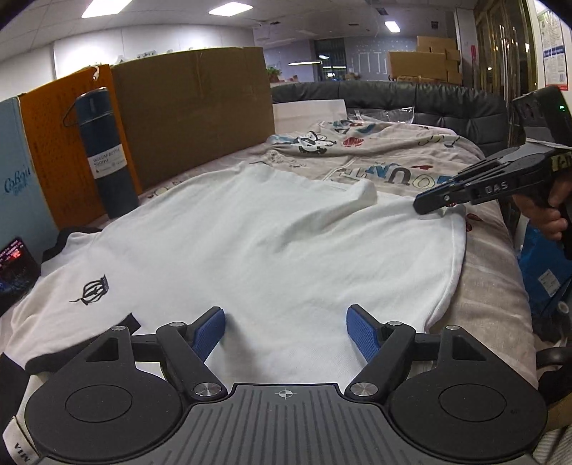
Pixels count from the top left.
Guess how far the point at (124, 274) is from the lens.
21.0 centimetres

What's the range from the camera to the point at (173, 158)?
51.8 centimetres

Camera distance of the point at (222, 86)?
53.8 centimetres

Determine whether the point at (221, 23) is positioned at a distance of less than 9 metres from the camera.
yes

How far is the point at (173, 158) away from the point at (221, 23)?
558.9 centimetres

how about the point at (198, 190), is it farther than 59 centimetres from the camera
no

